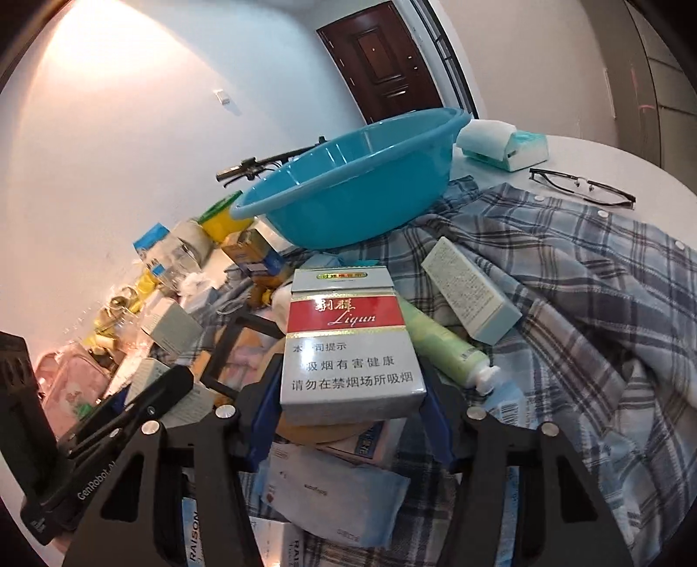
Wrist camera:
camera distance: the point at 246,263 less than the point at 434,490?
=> no
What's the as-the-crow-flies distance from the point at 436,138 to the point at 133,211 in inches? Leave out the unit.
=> 38.5
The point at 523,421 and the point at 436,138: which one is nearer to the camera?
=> point at 523,421
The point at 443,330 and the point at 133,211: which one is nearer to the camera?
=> point at 443,330
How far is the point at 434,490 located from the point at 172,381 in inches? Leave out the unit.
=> 6.3
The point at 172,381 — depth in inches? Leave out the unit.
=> 5.1
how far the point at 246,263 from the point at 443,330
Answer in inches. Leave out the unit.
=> 8.4
